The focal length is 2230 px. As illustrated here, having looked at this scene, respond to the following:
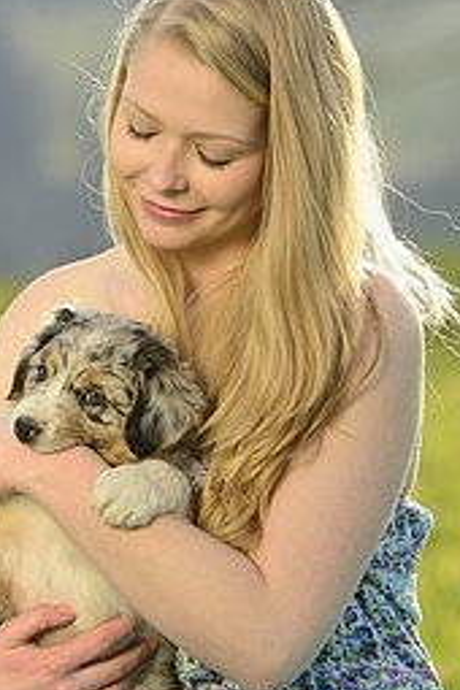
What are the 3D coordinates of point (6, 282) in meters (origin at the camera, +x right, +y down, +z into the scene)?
(-2.85, -0.80, 28.45)

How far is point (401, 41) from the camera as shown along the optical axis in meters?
26.2

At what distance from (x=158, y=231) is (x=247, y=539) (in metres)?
0.54

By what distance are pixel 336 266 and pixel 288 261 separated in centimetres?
10

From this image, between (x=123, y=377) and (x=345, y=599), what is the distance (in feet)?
1.71

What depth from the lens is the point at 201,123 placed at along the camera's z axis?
12.1ft

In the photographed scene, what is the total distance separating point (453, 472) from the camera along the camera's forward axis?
1372 cm

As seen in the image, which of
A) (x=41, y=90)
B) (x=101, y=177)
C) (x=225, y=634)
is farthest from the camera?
(x=41, y=90)

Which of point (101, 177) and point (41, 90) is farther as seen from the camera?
point (41, 90)

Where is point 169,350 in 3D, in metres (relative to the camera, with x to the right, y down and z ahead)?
(-0.10, 0.01, 3.80)

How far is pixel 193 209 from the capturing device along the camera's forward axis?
3766mm

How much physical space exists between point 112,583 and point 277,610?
0.28 meters

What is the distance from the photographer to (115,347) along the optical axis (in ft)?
12.2

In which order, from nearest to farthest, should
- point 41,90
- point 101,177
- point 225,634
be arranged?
point 225,634
point 101,177
point 41,90

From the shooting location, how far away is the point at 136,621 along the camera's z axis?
3.83 m

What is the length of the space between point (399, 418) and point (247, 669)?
51 cm

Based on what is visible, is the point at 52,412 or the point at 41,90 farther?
the point at 41,90

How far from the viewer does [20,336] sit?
4148 millimetres

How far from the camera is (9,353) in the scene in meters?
4.15

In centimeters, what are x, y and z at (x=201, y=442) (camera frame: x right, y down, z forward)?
(-5, 17, 378)

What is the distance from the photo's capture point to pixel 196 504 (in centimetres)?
373

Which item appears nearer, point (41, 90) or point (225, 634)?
point (225, 634)

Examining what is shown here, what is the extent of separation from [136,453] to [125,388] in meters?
0.12
